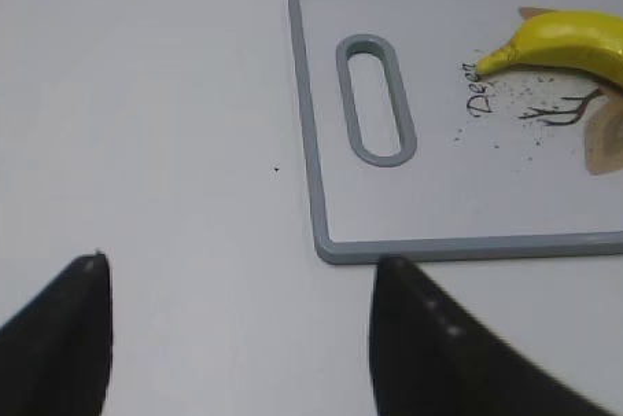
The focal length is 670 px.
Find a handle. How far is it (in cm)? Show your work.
Location: (360, 44)
Endpoints: (343, 108), (404, 93)
Span in pixels = √((404 - 343)² + (108 - 93)²) = 63 px
Physical span ≈ 4.1 cm
Distance = focal length × physical span / span in pixels = 670 × 4.1 / 63 = 43.6 cm
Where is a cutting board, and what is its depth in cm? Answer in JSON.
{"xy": [437, 162], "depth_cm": 40.0}
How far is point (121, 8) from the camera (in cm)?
51.4
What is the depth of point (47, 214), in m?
0.402
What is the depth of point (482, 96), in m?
0.428
